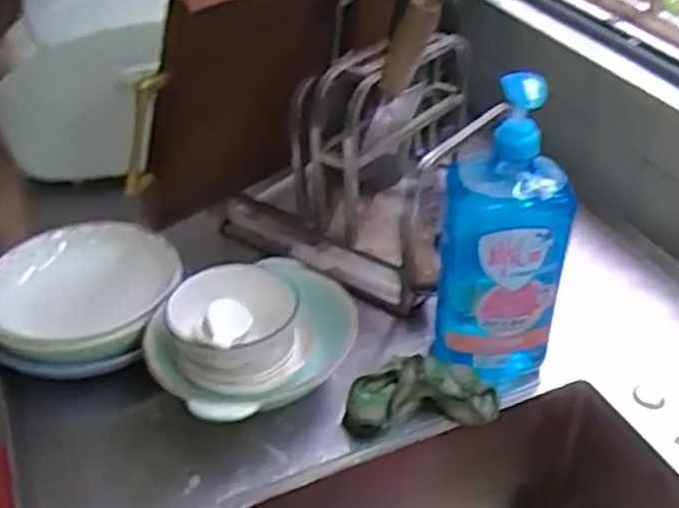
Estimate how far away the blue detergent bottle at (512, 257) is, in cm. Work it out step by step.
Edge pixels: (535, 73), (503, 403)
True size ~ 28.7 cm
Size in pixels = sqrt((535 - 503)**2 + (403 - 73)**2) = 332 px
Focal length ~ 780 px
Distance = focal length * true size / size in pixels = 780 * 28.7 / 332 = 67.4 cm
